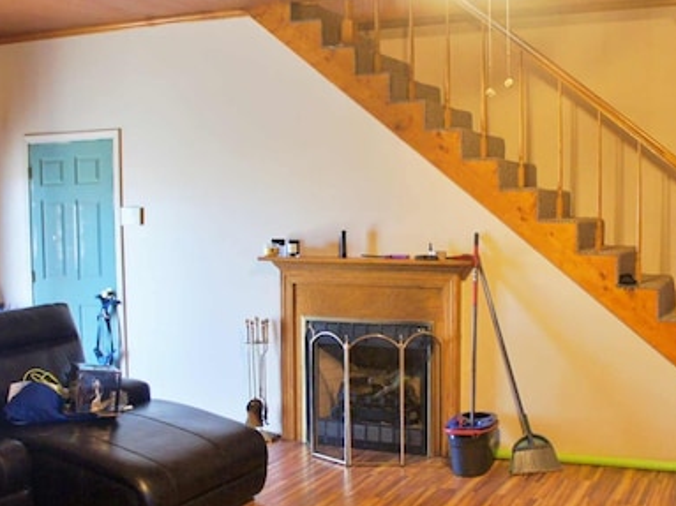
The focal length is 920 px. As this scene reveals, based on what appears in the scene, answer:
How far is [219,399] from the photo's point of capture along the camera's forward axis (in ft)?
19.8

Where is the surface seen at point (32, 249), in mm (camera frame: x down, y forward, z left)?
(-24, 6818, 2186)

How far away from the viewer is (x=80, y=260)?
661 centimetres

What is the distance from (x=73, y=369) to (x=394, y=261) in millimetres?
1798

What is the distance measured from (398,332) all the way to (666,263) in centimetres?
169

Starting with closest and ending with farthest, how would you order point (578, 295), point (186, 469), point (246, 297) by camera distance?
point (186, 469), point (578, 295), point (246, 297)

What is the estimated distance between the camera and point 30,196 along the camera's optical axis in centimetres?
681

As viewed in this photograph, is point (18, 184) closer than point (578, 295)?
No

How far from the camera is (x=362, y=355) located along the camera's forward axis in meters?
5.52

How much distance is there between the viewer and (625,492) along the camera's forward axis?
4427mm

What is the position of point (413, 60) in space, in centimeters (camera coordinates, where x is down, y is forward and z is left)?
(-121, 577, -48)

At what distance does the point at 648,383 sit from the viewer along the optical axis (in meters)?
4.74

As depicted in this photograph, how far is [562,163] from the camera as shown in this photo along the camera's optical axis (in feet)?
17.6

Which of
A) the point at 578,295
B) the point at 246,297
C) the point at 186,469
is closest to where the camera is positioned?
the point at 186,469

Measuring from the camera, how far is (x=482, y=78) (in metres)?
5.47

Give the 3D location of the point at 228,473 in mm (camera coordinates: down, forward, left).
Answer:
(1014, 4260, 499)

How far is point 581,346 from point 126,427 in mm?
2386

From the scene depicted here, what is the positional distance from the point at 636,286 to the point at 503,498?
1322 millimetres

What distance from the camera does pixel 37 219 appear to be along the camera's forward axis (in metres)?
6.78

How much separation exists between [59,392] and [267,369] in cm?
162

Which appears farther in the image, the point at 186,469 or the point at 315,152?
the point at 315,152

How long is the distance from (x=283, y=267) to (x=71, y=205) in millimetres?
1856

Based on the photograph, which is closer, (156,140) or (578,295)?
(578,295)
